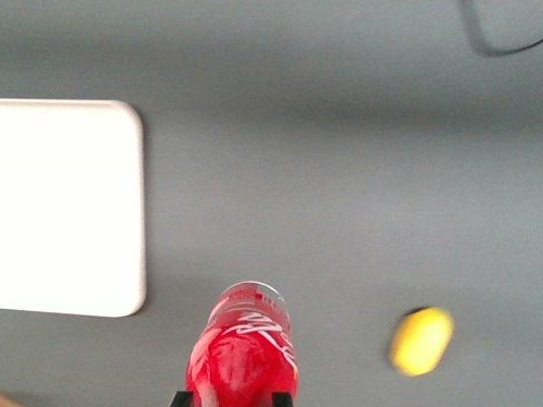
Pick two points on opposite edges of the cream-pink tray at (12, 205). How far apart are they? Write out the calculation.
True span ≈ 26.3 cm
Opposite edges: (14, 309), (19, 100)
Span in pixels = √((19 − 14)² + (309 − 100)²) = 209 px
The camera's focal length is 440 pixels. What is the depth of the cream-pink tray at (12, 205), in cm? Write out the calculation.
Depth = focal length × true span ÷ span in pixels = 440 × 26.3 ÷ 209 = 55.4 cm
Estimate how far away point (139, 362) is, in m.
0.574
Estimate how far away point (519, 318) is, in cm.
51.3
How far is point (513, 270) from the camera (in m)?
0.502
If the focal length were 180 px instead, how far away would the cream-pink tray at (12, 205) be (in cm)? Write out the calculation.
Depth = focal length × true span ÷ span in pixels = 180 × 26.3 ÷ 209 = 22.7 cm
